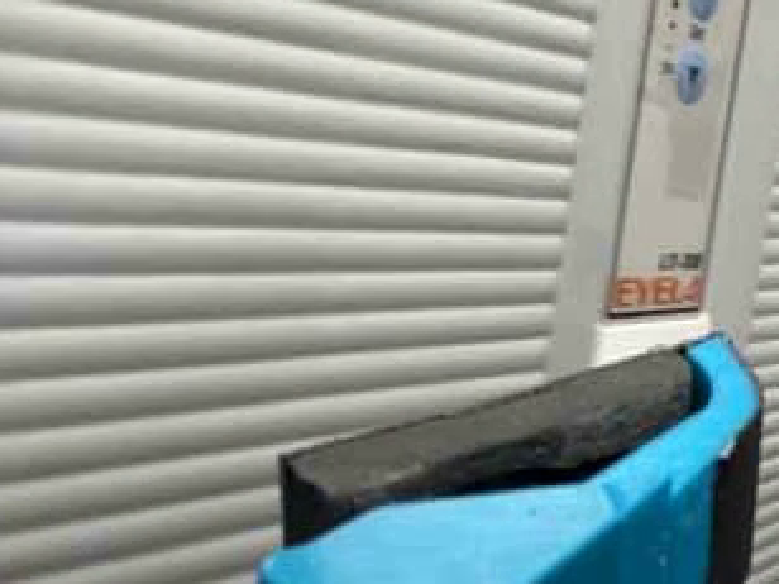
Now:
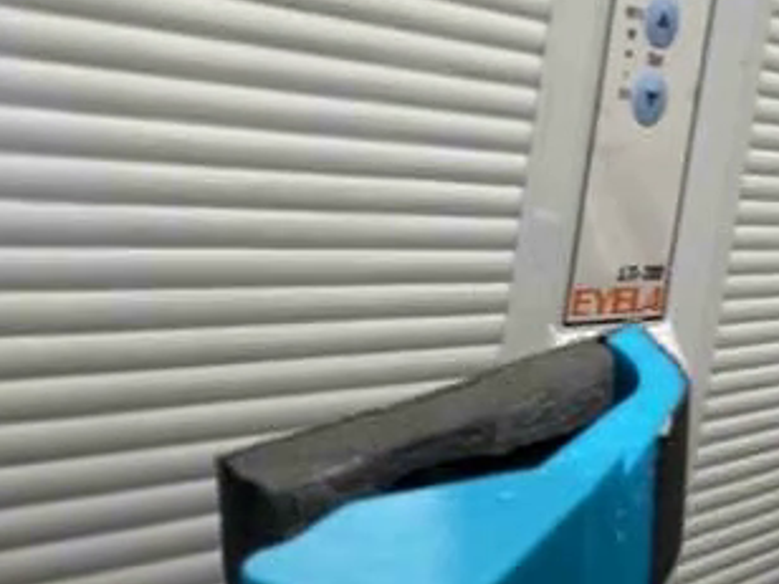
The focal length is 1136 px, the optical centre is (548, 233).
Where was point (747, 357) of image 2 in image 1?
[777, 352]
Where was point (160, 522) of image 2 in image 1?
[194, 538]
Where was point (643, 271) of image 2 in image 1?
[682, 260]
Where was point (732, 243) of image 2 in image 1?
[765, 231]
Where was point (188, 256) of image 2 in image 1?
[227, 236]
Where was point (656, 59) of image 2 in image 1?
[698, 32]
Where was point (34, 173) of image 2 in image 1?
[61, 137]
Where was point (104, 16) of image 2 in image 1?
out of view
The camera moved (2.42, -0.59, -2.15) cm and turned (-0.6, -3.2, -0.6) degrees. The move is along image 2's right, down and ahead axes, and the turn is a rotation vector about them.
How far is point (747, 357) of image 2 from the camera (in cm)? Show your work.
In image 1: (777, 352)
Lens distortion: small
Corrected for the turn = (777, 352) rotated by (0.6, 3.2, 0.6) degrees = (842, 344)
Disparity in x = 842 - 747 = 95 px
Pixels from centre = 842 - 548 = 294 px
Depth = (focal length · move right - pixels from centre · move ahead) / disparity = (1136 · 2.42 - 294 · (-2.15)) / 95 = (2749.12 - (-632.1)) / 95 = 3381.22 / 95 = 35.6 cm
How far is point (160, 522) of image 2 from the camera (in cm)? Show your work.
In image 1: (194, 538)
Lens distortion: small
Corrected for the turn = (194, 538) rotated by (0.6, 3.2, 0.6) degrees = (260, 517)
Disparity in x = 260 - 160 = 100 px
Pixels from centre = 260 - 548 = -288 px
Depth = (focal length · move right - pixels from centre · move ahead) / disparity = (1136 · 2.42 - (-288) · (-2.15)) / 100 = (2749.12 - 619.2) / 100 = 2129.92 / 100 = 21.3 cm
